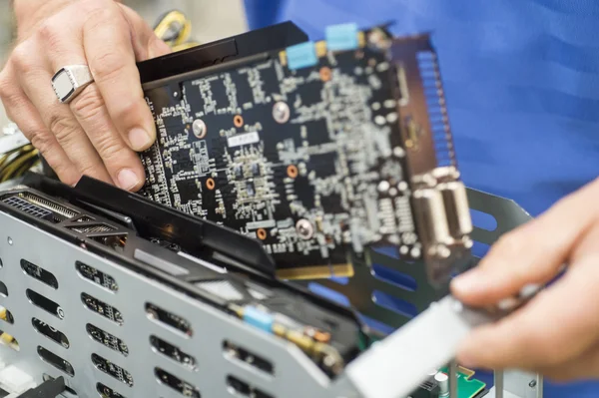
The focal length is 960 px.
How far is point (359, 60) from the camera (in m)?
0.413
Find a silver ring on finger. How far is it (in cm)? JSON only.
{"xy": [71, 82], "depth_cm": 54.2}
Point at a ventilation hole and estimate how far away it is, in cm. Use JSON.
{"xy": [247, 357], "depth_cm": 40.0}
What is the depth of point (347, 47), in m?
0.414
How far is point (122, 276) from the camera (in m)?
0.425
